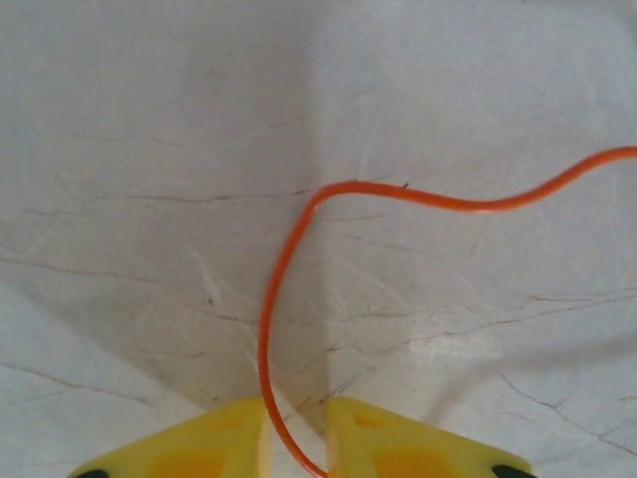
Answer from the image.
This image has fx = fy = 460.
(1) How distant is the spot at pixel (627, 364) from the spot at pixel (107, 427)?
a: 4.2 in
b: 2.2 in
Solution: a
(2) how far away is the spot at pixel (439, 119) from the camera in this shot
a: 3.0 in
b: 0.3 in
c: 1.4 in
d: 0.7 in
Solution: a
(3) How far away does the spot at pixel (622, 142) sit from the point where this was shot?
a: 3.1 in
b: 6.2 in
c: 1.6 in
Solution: a
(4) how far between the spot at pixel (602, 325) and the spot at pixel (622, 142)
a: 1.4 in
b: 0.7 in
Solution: a
